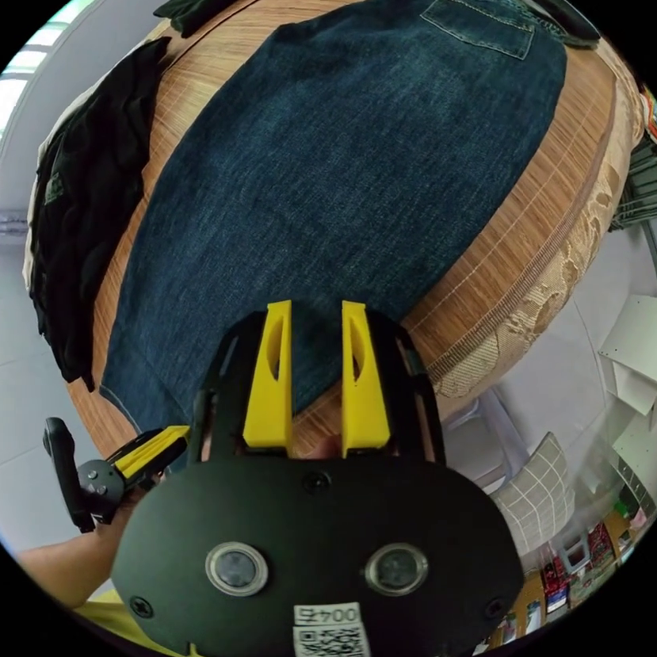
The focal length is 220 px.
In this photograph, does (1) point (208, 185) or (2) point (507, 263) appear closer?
(2) point (507, 263)

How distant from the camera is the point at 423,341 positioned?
0.516ft

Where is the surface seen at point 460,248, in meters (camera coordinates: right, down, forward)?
(0.092, -0.054, 0.132)

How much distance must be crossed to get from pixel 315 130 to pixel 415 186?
10.0cm

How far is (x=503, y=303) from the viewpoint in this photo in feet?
0.441

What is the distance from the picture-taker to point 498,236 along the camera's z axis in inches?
5.04

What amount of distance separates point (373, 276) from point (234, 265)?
0.397ft

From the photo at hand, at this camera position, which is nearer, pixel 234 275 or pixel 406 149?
pixel 406 149

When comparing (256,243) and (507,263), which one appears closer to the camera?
(507,263)

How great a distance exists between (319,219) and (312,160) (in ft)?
0.178

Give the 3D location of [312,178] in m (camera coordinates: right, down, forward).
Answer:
(-0.012, -0.119, 0.151)

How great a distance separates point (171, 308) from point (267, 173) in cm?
17.5

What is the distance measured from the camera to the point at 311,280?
16.4 centimetres

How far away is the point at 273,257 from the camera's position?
0.169 metres

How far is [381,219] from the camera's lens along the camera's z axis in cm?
14.3

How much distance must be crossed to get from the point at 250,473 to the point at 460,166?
21.0 centimetres

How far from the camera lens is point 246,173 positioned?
0.161 metres

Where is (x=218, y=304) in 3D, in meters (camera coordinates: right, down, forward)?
(-0.103, -0.022, 0.190)

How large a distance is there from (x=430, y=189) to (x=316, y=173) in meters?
0.089

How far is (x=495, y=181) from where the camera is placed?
4.52 inches

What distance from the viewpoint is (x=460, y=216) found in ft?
0.419
